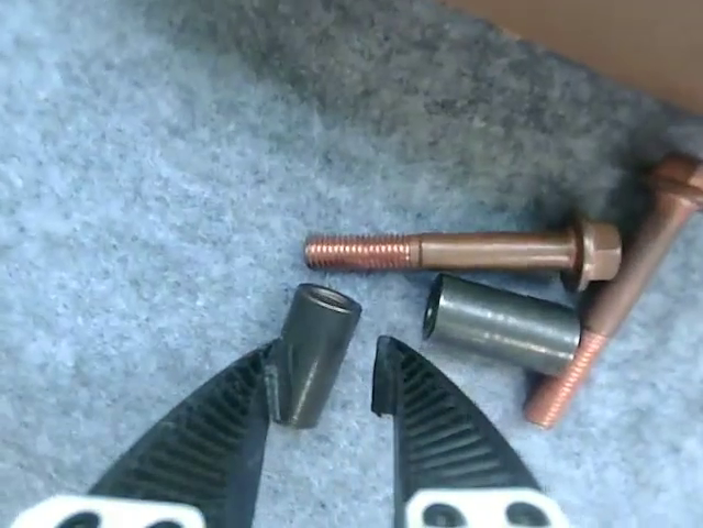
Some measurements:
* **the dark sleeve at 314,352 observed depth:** 11.7 cm.
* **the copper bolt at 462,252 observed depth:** 12.3 cm.
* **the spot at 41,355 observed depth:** 15.1 cm.
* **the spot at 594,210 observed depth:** 12.9 cm.
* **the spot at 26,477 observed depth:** 15.8 cm.
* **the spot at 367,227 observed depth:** 13.6 cm.
